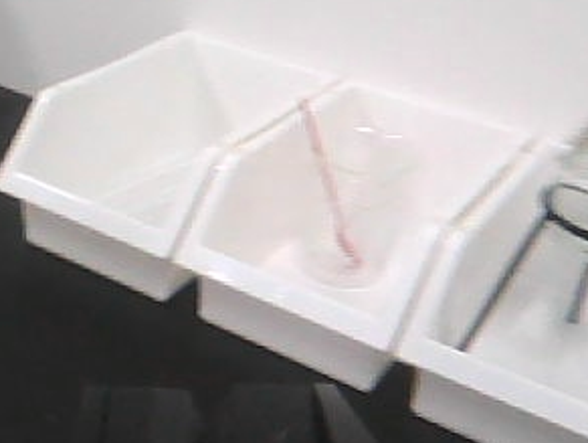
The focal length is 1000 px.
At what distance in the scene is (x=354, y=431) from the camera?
0.106m

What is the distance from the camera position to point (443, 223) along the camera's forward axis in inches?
24.59

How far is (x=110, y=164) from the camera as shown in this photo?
801mm

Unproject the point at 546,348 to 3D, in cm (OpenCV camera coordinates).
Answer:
(17.5, 8.9, 72.5)

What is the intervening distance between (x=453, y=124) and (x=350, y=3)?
125 millimetres

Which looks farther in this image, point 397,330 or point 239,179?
point 239,179

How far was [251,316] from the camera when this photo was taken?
2.173ft

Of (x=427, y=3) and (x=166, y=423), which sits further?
(x=427, y=3)

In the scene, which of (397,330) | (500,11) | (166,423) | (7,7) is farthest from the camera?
(7,7)

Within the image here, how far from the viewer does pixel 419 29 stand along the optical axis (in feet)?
2.531

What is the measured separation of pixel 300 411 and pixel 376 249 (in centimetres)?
65.2

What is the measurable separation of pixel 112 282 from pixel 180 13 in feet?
0.905

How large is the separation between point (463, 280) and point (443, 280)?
0.032 meters

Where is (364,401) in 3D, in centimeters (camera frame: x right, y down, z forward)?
(4.4, 11.4, 64.2)

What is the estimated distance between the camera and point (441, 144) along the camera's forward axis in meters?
0.774

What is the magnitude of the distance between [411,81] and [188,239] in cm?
24.3

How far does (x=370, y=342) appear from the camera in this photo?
603 millimetres

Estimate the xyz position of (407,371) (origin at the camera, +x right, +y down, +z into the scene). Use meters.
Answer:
(0.073, 0.098, 0.667)

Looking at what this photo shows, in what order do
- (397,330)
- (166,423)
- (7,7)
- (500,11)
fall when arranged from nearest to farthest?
(166,423) < (397,330) < (500,11) < (7,7)

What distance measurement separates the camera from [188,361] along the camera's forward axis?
651 mm

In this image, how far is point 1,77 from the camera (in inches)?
39.72

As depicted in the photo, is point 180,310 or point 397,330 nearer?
point 397,330

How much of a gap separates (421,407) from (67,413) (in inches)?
8.53
